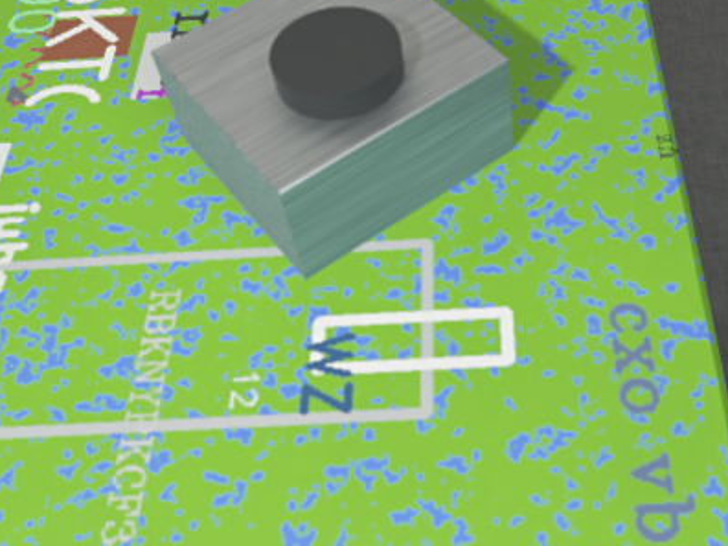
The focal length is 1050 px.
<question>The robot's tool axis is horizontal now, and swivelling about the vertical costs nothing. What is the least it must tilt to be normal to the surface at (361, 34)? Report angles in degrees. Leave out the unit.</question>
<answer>90</answer>
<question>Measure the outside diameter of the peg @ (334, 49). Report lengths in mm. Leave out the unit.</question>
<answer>32</answer>
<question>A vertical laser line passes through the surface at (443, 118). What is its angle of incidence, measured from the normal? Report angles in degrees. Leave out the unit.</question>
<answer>90</answer>
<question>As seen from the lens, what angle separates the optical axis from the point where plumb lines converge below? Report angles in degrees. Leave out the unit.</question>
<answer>37</answer>
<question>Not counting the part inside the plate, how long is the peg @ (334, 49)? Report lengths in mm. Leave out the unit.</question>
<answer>8</answer>
